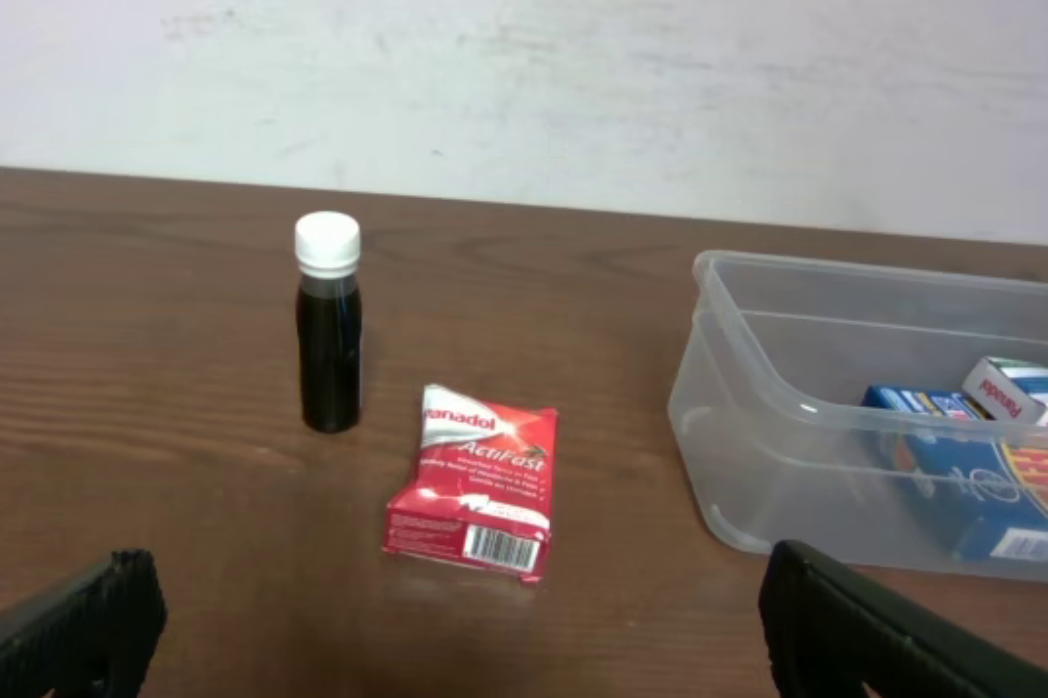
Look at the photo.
Prompt: Which is the wider of the two in real life, the red Panadol packet or the white cap at pixel (327, 231)?
Response: the red Panadol packet

Prompt: which way does the container at pixel (814, 329) move in the image to get to the red Panadol packet, up or down?
Response: down

Prompt: For the container at pixel (814, 329) to end up at the red Panadol packet, does it shift right or left?
Response: left

Prompt: Camera stays still; the white cap at pixel (327, 231) moves. Right or left to be horizontally centred?
Response: right

Prompt: To get the white cap at pixel (327, 231) to the red Panadol packet, which way does it have to go in the frame: down or up?
Response: down

